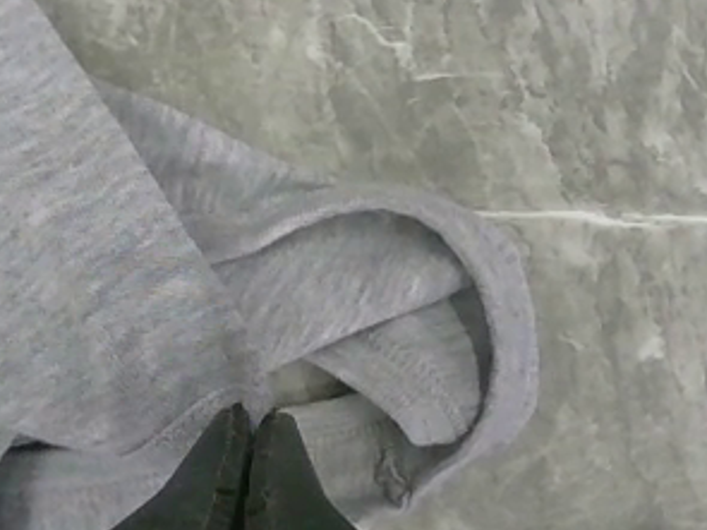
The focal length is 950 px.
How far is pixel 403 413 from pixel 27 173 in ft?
0.315

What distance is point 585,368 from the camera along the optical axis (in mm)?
257

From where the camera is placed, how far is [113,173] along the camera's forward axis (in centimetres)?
18.7

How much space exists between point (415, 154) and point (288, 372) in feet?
0.193

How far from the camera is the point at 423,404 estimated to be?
213mm

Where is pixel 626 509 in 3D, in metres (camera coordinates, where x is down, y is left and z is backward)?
(0.071, -0.079, -0.276)

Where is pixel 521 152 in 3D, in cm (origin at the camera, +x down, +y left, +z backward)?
(-2.7, -4.0, -23.2)

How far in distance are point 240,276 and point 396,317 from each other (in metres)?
0.036

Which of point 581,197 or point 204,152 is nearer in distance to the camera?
point 204,152

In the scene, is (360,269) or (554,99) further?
(554,99)

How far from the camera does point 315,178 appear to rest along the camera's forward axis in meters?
0.213

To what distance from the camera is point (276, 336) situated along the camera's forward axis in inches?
7.81

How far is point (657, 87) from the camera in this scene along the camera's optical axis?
0.240 m

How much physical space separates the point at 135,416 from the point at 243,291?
35 mm

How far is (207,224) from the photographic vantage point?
20.1cm

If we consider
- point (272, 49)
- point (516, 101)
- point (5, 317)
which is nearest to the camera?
point (5, 317)

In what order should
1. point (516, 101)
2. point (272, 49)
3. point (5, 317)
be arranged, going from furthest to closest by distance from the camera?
1. point (516, 101)
2. point (272, 49)
3. point (5, 317)

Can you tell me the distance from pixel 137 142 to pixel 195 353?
0.046 metres

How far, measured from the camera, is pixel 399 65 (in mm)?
216

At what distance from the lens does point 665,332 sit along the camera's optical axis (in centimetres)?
26.2

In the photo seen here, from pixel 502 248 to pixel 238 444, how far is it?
103 millimetres

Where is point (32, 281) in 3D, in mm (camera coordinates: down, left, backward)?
(3, 65, -186)

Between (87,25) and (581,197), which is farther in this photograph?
(581,197)
